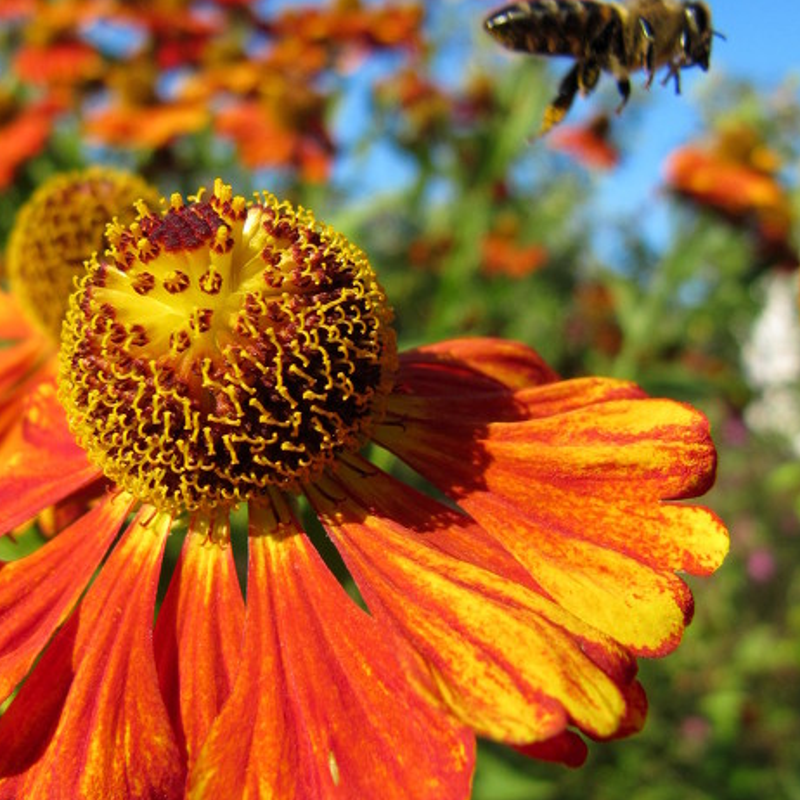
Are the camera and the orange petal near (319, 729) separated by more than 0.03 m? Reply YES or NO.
YES.
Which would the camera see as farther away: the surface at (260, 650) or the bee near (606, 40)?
bee near (606, 40)
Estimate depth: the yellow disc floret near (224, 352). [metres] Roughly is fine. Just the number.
0.08
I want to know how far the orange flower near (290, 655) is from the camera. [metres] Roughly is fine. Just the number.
0.07
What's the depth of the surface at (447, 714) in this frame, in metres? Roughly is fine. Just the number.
0.06
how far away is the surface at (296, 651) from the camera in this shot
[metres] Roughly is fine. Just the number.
0.07
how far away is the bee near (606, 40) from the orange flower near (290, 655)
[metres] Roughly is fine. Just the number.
0.05
